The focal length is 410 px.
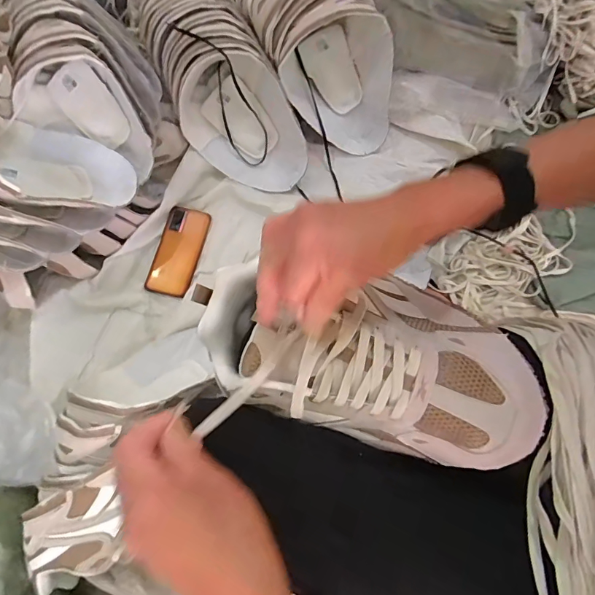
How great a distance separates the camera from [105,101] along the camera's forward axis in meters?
0.652

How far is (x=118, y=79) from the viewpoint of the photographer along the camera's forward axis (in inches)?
24.04

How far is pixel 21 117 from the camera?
64.6cm

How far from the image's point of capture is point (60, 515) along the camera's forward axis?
0.495 m

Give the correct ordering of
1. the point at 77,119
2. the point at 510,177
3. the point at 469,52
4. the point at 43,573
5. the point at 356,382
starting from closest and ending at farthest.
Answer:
the point at 510,177 → the point at 356,382 → the point at 43,573 → the point at 77,119 → the point at 469,52

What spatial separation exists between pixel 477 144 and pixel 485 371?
61.5 cm

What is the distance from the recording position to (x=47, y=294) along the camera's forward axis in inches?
27.63

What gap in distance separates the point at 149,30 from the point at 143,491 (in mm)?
787

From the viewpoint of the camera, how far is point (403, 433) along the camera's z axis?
32.5cm

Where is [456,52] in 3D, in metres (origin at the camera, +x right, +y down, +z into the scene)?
(0.286, -0.439, 0.719)

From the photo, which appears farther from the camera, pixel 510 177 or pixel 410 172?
pixel 410 172

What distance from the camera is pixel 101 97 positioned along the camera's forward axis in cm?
64.9

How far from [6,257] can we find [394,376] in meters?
0.590

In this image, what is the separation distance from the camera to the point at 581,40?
0.695 meters

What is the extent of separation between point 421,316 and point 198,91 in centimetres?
64.3

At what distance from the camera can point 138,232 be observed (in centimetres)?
72.9

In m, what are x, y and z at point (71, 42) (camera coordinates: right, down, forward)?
(-0.328, -0.370, 0.583)

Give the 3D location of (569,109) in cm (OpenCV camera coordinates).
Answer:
(51.8, -35.9, 76.8)

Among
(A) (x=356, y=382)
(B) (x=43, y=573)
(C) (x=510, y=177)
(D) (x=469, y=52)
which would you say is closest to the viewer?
(C) (x=510, y=177)

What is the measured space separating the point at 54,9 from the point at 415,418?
0.733m

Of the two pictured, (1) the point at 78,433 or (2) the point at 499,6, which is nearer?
(1) the point at 78,433

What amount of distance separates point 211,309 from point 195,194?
18.43 inches
